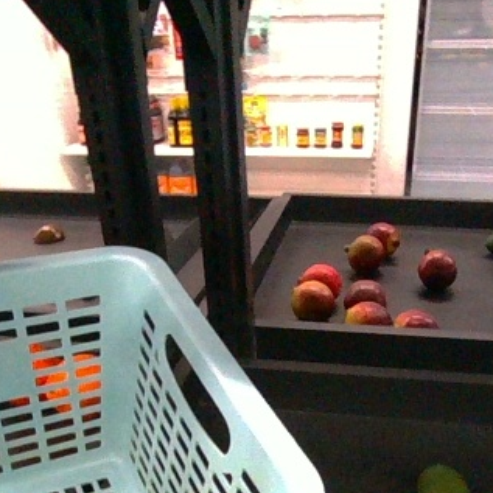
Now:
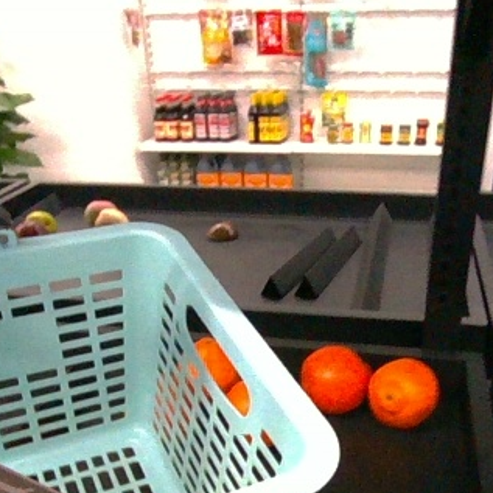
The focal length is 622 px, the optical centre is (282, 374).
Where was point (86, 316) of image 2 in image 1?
[61, 342]
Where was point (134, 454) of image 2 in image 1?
[109, 486]
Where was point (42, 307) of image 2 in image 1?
[15, 332]
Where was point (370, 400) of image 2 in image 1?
hidden
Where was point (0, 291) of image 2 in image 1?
out of view
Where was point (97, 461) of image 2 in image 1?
[70, 492]
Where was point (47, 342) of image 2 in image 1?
[20, 369]
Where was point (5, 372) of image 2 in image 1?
out of view
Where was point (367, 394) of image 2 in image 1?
hidden
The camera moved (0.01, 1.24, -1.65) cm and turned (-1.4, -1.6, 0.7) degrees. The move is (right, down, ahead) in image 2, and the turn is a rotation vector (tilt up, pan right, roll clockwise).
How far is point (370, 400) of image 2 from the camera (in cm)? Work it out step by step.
Same point in image 1: hidden, so can't triangulate
Depth ≈ 79.0 cm
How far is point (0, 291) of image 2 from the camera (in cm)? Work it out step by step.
Same point in image 1: out of view, so can't triangulate
Depth ≈ 44.0 cm
